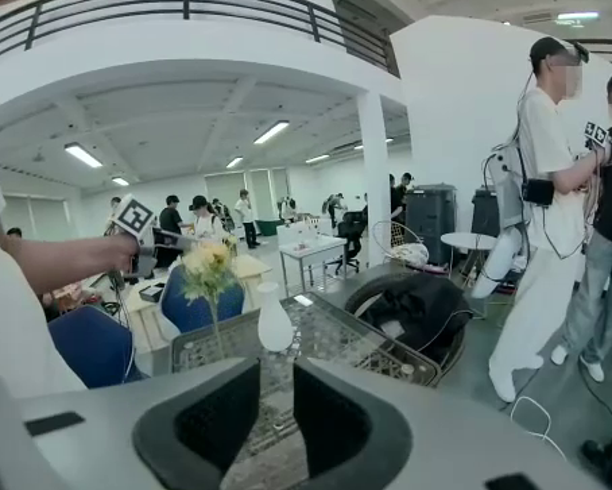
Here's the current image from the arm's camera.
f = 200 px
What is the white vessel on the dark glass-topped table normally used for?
It is a vase, normally used for holding and displaying flowers.
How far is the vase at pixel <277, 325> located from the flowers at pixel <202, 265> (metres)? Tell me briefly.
~0.27 meters
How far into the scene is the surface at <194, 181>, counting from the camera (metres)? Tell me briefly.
4.41 meters or so.
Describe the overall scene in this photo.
This is a wide-angle view of a large white indoor hall with ceiling lights and a railing overhead. Several people are standing around tables and equipment. In the foreground are dark gripper jaws, with pale yellow flowers and a white vase beyond them.
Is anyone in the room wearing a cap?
Yes, a cap is being worn.
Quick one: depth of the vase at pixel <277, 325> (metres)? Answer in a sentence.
It's 0.53 meters away.
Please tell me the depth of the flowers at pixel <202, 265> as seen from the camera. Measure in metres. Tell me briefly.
Close to 0.38 meters.
